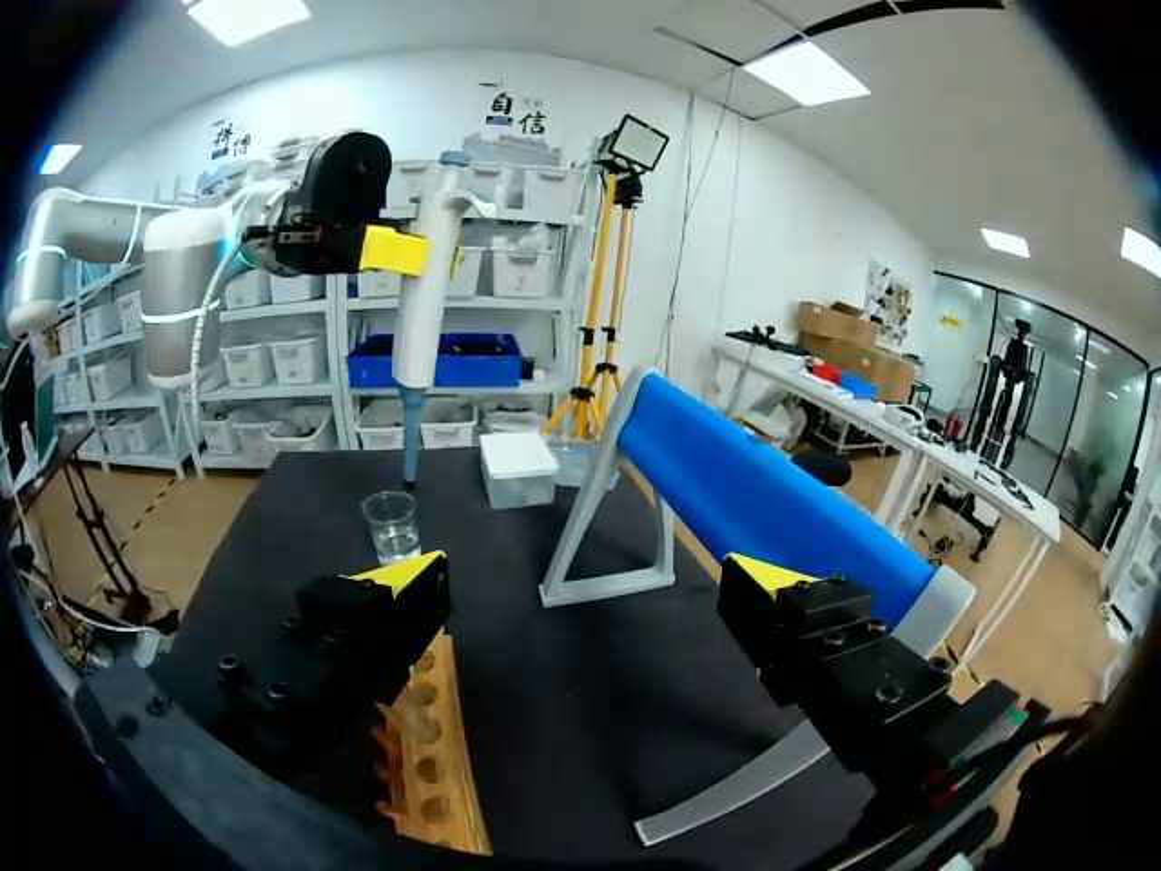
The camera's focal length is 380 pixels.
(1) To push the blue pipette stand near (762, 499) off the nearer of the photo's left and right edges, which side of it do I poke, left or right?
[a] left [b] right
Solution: [a]
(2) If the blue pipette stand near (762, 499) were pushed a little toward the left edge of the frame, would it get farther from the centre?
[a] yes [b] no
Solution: [b]
